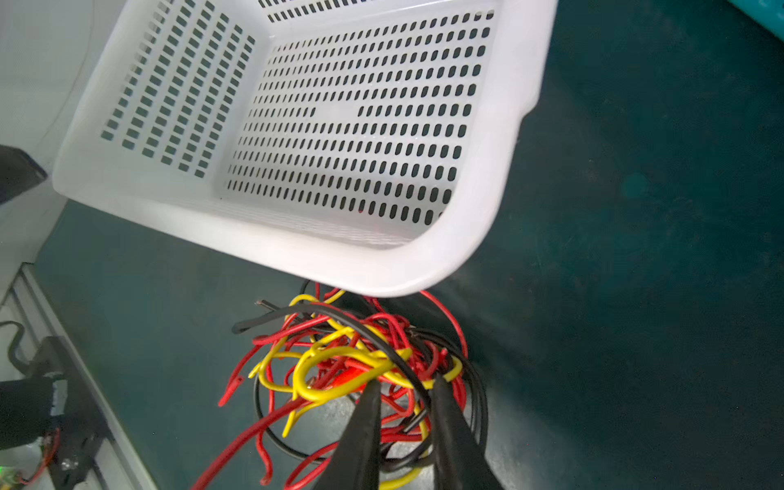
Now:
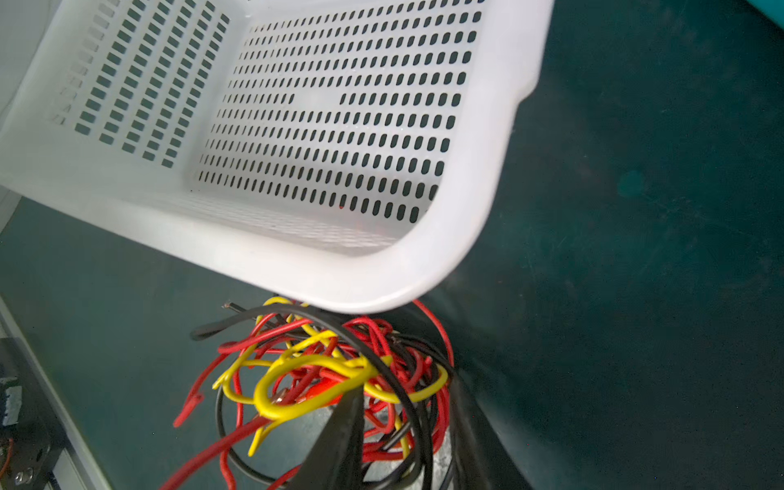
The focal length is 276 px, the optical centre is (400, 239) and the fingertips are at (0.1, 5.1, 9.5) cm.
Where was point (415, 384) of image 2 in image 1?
[431, 374]
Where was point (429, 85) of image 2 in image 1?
[442, 96]
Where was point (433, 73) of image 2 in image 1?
[445, 85]
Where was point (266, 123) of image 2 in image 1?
[290, 135]
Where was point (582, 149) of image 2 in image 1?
[587, 153]
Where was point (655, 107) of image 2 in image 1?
[657, 112]
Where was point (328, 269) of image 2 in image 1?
[360, 260]
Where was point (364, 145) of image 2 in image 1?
[381, 154]
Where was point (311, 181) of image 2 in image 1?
[332, 187]
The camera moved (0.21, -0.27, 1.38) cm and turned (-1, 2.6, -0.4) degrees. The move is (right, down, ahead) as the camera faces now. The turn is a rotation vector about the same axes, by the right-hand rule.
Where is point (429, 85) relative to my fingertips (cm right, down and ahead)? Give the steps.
Match in image 1: (442, 96)
Lens distortion: small
Corrected for the turn = (442, 96) rotated by (1, -2.6, 0.4) degrees = (431, 91)
Shift in y = 91 - 85 = 6 px, too small to triangulate
Estimated depth: about 19.7 cm
Right of the camera: about 2.0 cm
Down from the camera: about -10.3 cm
From the fingertips = (right, down, depth) - fingertips = (2.0, -10.3, 19.7) - (0.1, 5.1, 9.5) = (1.9, -15.4, 10.2) cm
Between the fingers? no
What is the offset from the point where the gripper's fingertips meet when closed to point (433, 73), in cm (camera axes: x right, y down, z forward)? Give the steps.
Match in image 1: (445, 85)
Lens distortion: small
Corrected for the turn = (445, 85) rotated by (1, -2.6, 0.4) degrees = (434, 80)
Shift in y = 80 - 73 = 7 px, too small to triangulate
Estimated depth: about 19.9 cm
Right of the camera: about 2.3 cm
Down from the camera: about -11.2 cm
From the fingertips = (right, down, depth) - fingertips = (2.3, -11.2, 19.9) - (0.1, 5.1, 9.5) = (2.2, -16.3, 10.4) cm
Between the fingers? no
